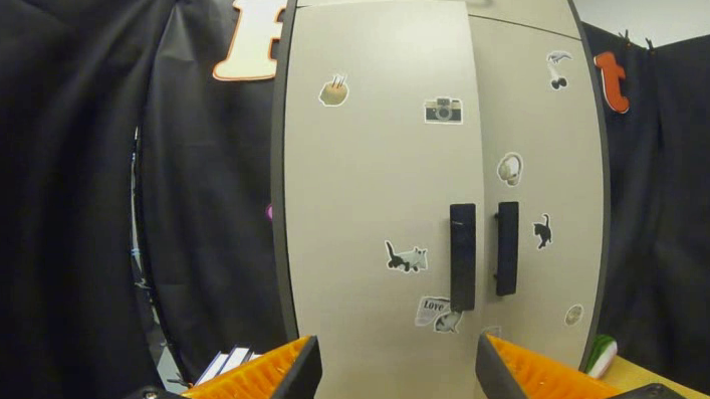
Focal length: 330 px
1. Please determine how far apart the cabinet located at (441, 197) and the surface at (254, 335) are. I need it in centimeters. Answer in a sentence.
Measured point to point, the cabinet located at (441, 197) and the surface at (254, 335) are 66.8 cm apart.
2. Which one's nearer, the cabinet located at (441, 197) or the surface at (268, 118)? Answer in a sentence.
Comparing the cabinet located at (441, 197) and the surface at (268, 118), the smaller distance from the camera belongs to the cabinet located at (441, 197).
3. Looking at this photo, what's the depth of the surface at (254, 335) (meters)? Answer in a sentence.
The surface at (254, 335) has a depth from the camera of 0.751 m.
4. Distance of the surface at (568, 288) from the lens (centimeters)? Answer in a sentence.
The z-distance from the camera to the surface at (568, 288) is 40.3 cm.
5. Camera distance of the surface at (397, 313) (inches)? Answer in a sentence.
Measured from the camera, the surface at (397, 313) is 14.9 in away.
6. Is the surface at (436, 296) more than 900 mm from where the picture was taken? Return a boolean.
false
